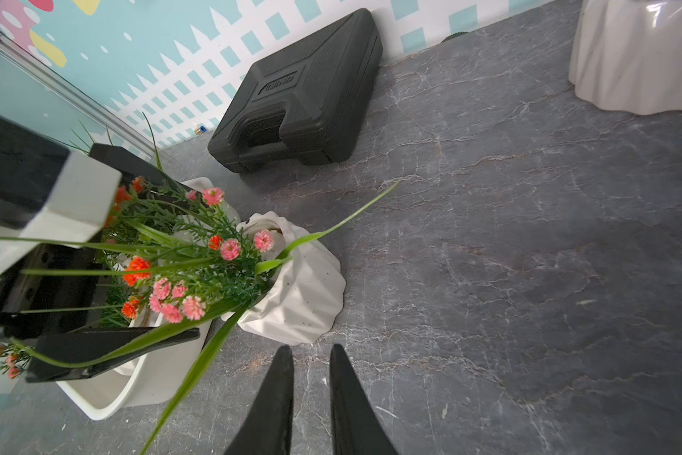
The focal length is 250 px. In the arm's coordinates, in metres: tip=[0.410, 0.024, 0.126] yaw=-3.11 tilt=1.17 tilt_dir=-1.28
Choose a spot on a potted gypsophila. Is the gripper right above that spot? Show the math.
Potted gypsophila: pixel (201, 267)
Going straight down, the gripper lands at: (400, 393)
Offset right in the image ~ -0.055 m
Offset up in the image ~ 0.043 m
Image right, in the arm's axes = (cos(yaw), sin(yaw)) = (cos(-3.11), sin(-3.11)) = (-1.000, -0.032)
Image up, in the arm's axes = (-sin(yaw), cos(yaw)) = (0.032, -1.000)
Move = offset right * image right + offset up * image up = -0.055 * (-1.000, -0.032) + 0.043 * (0.032, -1.000) = (0.056, -0.041) m
Goal = tip + move = (0.410, 0.024) + (0.056, -0.041) = (0.466, -0.017) m
Distance to move = sqrt(0.056**2 + (-0.041)**2) = 0.069 m
Lined up (within 0.02 m)? 0.069 >= 0.02, so no
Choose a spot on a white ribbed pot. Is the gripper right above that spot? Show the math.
White ribbed pot: pixel (291, 316)
Going straight down, the gripper lands at: (400, 393)
Offset right in the image ~ -0.054 m
Offset up in the image ~ 0.042 m
Image right, in the arm's axes = (cos(yaw), sin(yaw)) = (cos(-3.11), sin(-3.11)) = (-1.000, -0.032)
Image up, in the arm's axes = (-sin(yaw), cos(yaw)) = (0.032, -1.000)
Move = offset right * image right + offset up * image up = -0.054 * (-1.000, -0.032) + 0.042 * (0.032, -1.000) = (0.055, -0.040) m
Goal = tip + move = (0.410, 0.024) + (0.055, -0.040) = (0.465, -0.016) m
Distance to move = sqrt(0.055**2 + (-0.040)**2) = 0.068 m
Lined up (within 0.02 m)? 0.068 >= 0.02, so no
